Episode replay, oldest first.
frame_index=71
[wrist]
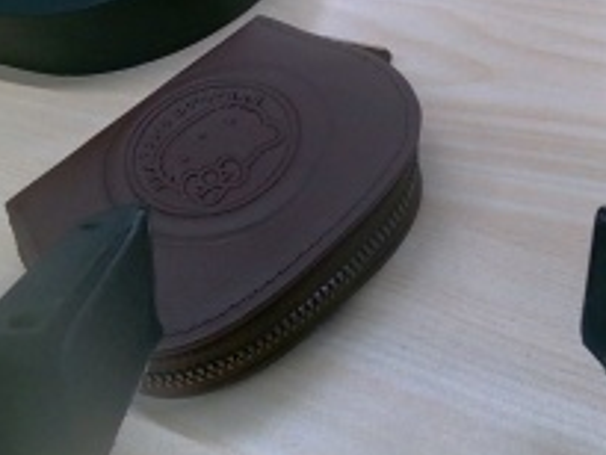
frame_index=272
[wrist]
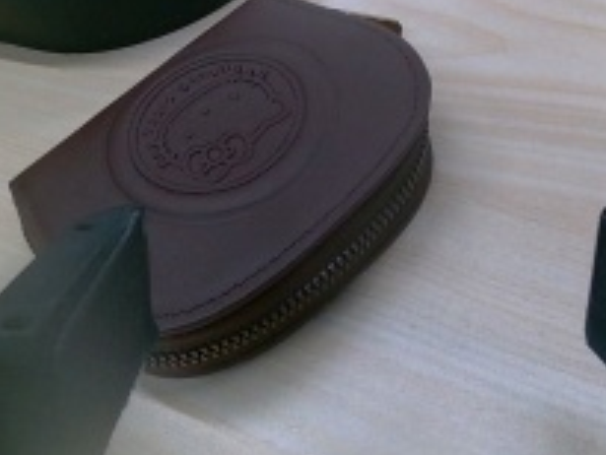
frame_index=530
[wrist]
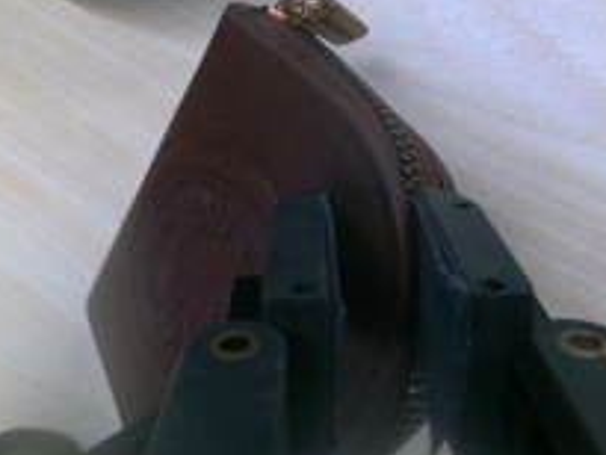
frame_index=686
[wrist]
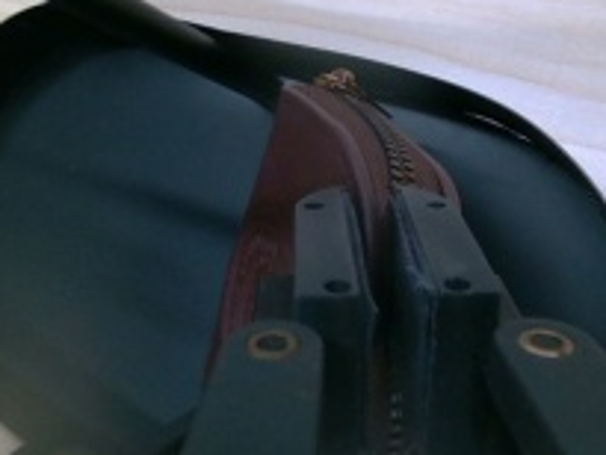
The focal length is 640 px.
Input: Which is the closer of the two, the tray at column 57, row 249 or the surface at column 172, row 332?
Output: The surface at column 172, row 332, I think.
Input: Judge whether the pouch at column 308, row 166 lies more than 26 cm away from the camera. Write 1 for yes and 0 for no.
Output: 0
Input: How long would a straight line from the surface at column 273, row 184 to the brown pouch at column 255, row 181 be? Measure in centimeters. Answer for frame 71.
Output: Straight line: 0.5 cm.
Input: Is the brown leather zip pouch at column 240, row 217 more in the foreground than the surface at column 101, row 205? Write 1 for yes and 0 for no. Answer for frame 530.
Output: 1
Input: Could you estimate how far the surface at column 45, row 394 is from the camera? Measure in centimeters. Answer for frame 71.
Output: About 6.8 cm.
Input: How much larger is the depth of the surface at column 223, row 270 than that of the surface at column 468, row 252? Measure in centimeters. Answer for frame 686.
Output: Around 13.5 cm, I think.
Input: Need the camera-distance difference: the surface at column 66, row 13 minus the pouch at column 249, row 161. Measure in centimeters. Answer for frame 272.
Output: Estimated 6.8 cm.
